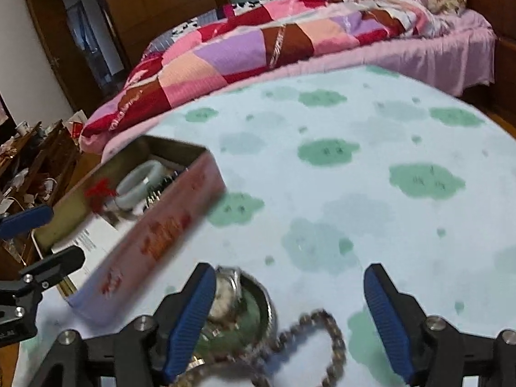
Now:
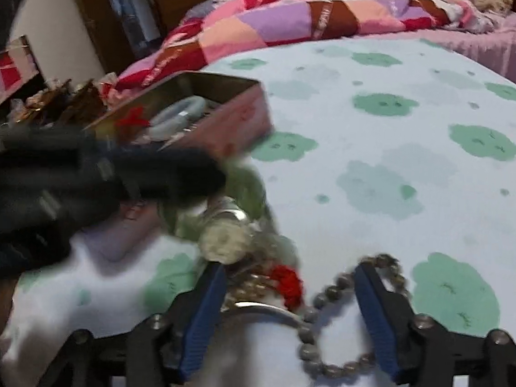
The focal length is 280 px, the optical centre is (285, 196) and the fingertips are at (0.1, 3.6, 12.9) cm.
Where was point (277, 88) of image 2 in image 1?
[229, 142]
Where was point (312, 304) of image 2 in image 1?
[261, 356]
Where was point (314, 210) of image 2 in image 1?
[261, 272]
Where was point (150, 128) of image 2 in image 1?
[117, 197]
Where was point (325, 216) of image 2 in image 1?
[271, 278]
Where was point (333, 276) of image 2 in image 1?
[278, 332]
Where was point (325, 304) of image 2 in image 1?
[272, 356]
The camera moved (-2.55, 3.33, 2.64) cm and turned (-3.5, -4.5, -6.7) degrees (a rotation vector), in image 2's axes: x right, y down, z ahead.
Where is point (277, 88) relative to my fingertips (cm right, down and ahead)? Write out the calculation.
In image 1: (229, 142)
Lens distortion: too large to triangulate
Depth by eye ≈ 31.5 cm
Right of the camera ≈ -1.0 cm
Down from the camera ≈ -12.9 cm
Offset = (right, down, depth) − fingertips = (-1.0, -12.9, 31.5) − (0.1, 3.6, 12.9) = (-1.1, -16.5, 18.6) cm
Between the fingers? no
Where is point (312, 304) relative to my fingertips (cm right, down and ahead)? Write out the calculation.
In image 1: (261, 356)
Lens distortion: too large to triangulate
Depth by eye ≈ 12.9 cm
Right of the camera ≈ 1.3 cm
Down from the camera ≈ 5.3 cm
Offset = (right, down, depth) − fingertips = (1.3, 5.3, 12.9) − (0.1, 3.6, 12.9) = (1.2, 1.7, 0.0) cm
Between the fingers? maybe
